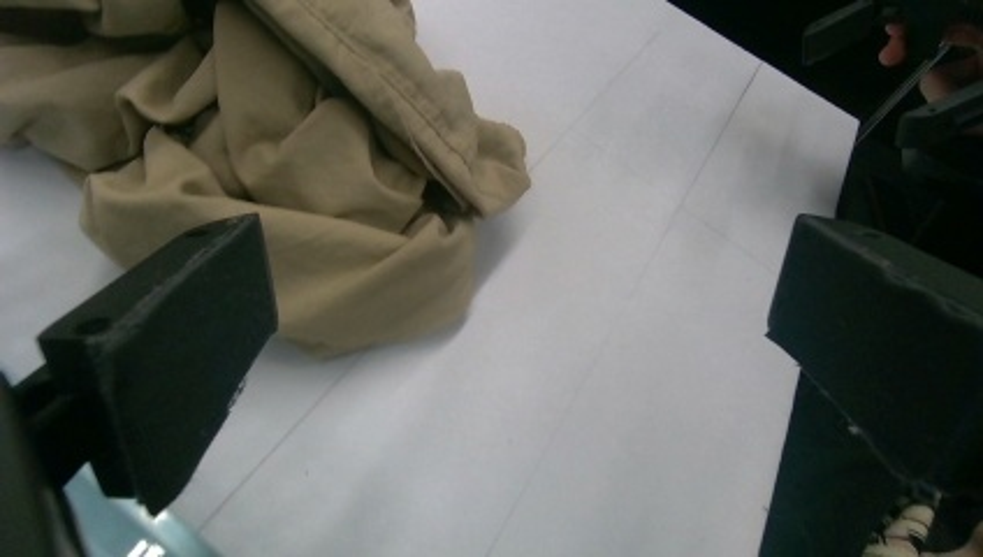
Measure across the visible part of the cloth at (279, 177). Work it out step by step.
True size ≈ 17.2 cm
Endpoints: (86, 177), (527, 177)
Size in pixels = 527 - 86 = 441 px
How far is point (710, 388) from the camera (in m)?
0.270
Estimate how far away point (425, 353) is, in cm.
23.1
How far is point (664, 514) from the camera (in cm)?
22.7
